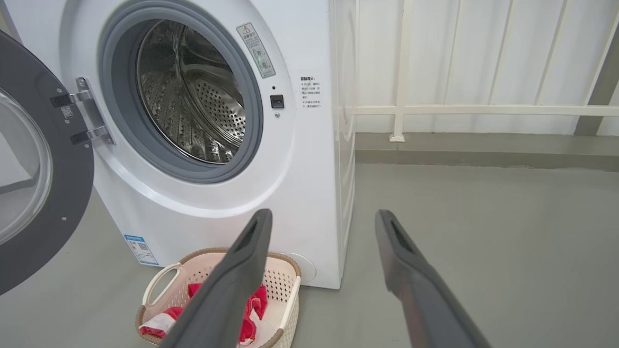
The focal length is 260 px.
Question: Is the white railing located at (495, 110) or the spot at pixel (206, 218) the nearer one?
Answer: The spot at pixel (206, 218).

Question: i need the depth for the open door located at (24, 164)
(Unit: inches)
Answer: About 16.8 inches.

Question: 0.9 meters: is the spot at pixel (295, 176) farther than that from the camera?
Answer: No.

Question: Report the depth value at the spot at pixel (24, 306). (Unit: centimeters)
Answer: About 67.7 centimeters.

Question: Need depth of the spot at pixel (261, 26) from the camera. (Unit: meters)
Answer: About 0.386 meters.

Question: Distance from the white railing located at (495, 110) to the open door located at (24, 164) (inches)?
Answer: About 57.8 inches.

